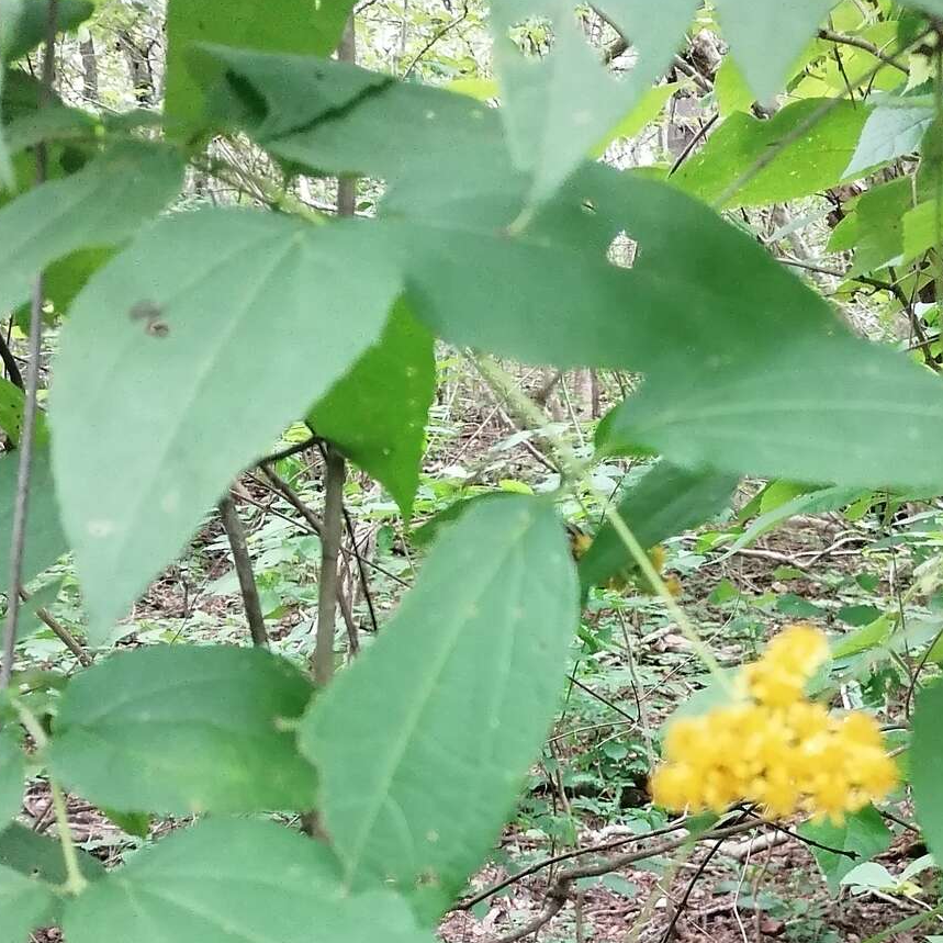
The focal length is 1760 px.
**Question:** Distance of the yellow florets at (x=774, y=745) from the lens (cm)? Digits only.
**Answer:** 31.9

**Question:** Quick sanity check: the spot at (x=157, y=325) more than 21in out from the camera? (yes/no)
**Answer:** no

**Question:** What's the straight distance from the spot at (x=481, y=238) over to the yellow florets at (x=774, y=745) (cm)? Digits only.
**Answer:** 10.6

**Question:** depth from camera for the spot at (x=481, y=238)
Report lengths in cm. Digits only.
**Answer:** 31.7

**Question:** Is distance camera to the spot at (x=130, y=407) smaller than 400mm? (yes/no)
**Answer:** yes

